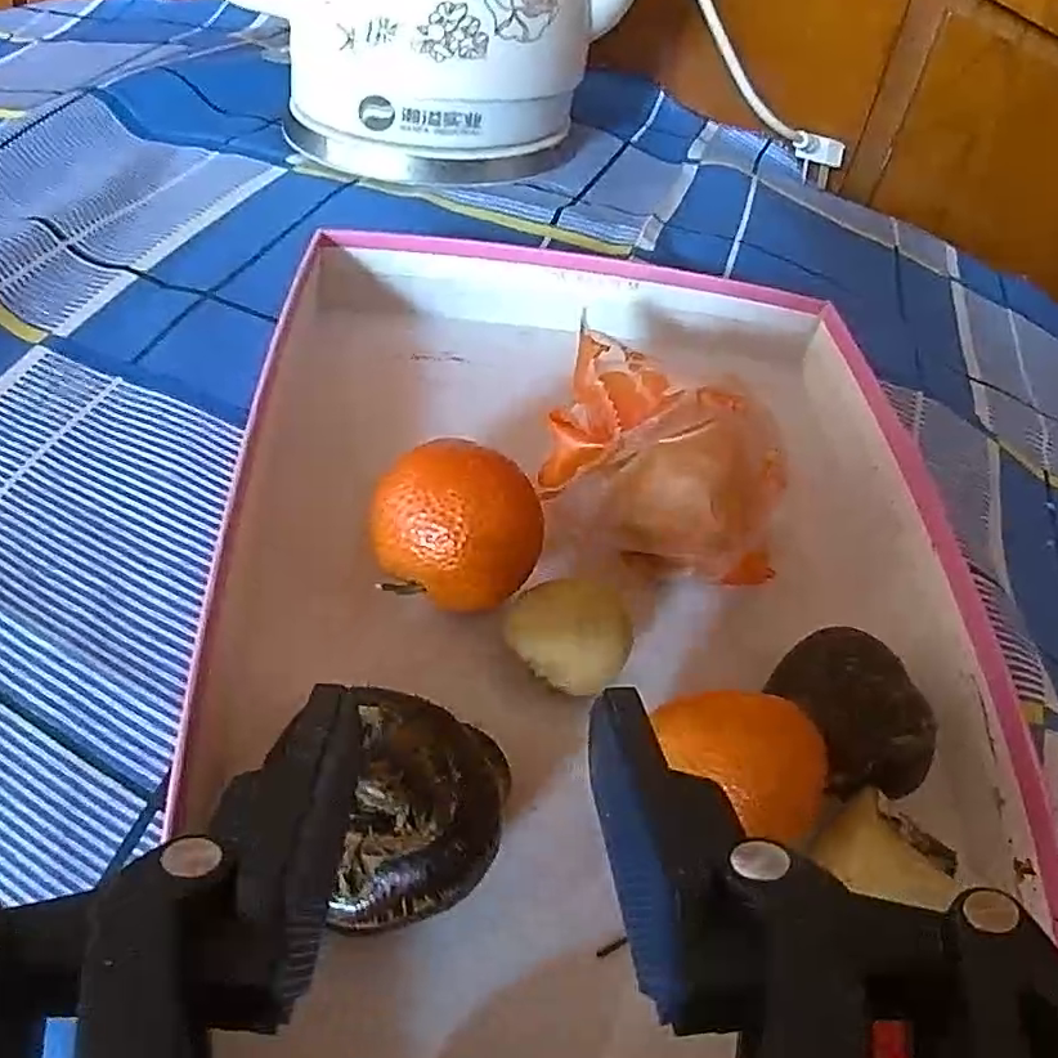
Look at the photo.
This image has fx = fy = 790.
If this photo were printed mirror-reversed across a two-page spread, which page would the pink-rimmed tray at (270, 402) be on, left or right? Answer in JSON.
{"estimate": "right"}
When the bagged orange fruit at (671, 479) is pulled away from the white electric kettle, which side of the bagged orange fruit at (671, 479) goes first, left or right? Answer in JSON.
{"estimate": "right"}
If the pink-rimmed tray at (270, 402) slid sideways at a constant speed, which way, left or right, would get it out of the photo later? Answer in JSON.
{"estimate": "right"}
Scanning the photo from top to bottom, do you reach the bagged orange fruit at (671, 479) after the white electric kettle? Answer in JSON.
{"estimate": "yes"}
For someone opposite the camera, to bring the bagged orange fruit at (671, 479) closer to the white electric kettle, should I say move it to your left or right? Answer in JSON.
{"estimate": "right"}
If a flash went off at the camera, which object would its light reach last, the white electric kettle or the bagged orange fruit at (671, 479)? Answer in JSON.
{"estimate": "the white electric kettle"}
